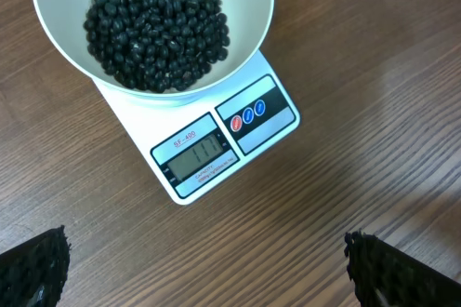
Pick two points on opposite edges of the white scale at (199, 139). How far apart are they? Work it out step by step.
Physical size ≈ 14.9 cm
Edges: (138, 147), (267, 62)
Apparent size = √((267 - 138)² + (147 - 62)²) = 154 px
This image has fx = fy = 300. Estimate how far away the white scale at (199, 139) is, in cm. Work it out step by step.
Distance from the camera = focal length × physical size / apparent size = 300 × 14.9 / 154 = 29.0 cm
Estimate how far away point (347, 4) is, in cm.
35.1
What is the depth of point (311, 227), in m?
0.312
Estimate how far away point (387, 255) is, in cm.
8.1
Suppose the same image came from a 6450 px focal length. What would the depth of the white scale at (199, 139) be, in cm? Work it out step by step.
Distance from the camera = focal length × physical size / apparent size = 6450 × 14.9 / 154 = 624.1 cm
